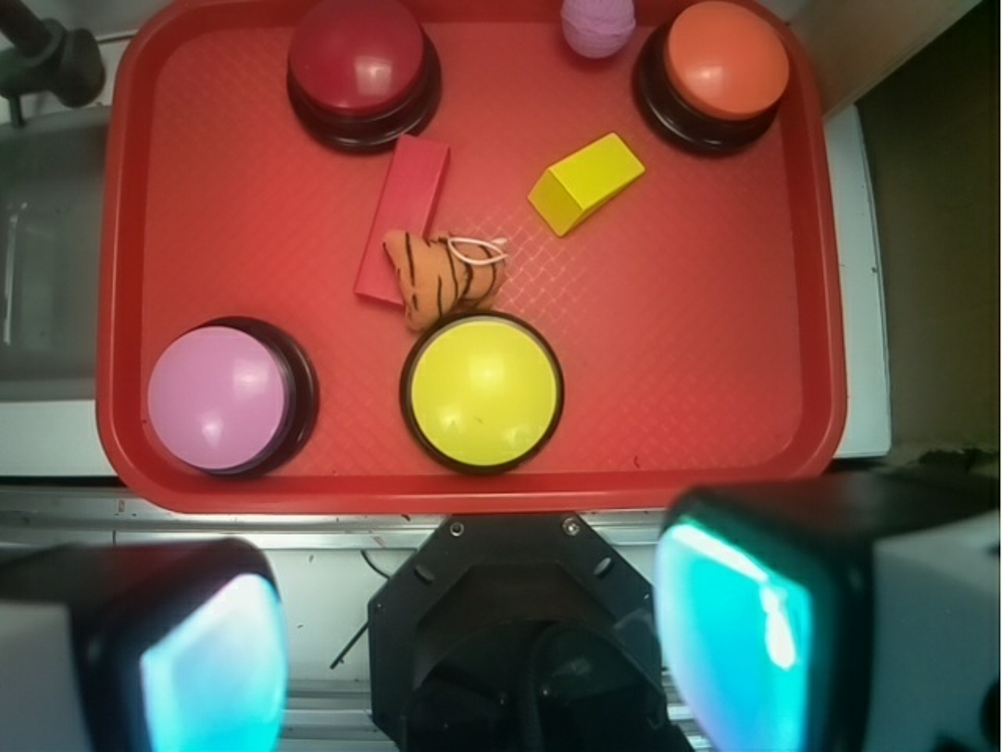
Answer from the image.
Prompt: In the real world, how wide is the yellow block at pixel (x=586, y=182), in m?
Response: 0.032 m

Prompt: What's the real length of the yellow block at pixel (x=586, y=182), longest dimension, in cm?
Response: Somewhere around 6.3 cm.

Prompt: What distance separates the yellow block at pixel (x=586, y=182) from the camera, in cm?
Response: I'd say 27.1 cm.

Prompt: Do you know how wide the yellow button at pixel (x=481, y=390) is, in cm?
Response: My estimate is 7.9 cm.

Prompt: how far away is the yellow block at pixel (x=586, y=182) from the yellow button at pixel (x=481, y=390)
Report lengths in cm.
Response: Looks like 12.5 cm.

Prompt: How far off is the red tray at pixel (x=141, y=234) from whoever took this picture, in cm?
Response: About 28.7 cm from the camera.

